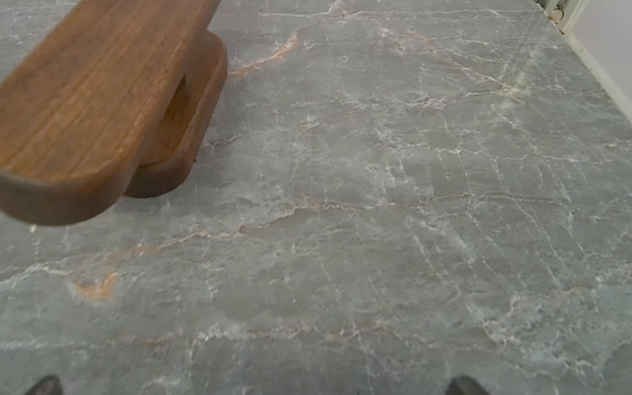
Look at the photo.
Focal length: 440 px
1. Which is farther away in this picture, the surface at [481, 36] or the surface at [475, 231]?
The surface at [481, 36]
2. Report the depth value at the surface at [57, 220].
Around 12.3 centimeters
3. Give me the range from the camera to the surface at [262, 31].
Around 32.0 centimeters
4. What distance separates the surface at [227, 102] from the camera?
Around 26.6 centimeters
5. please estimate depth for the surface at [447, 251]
Around 22.3 centimeters
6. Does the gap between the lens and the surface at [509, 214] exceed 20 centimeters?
Yes
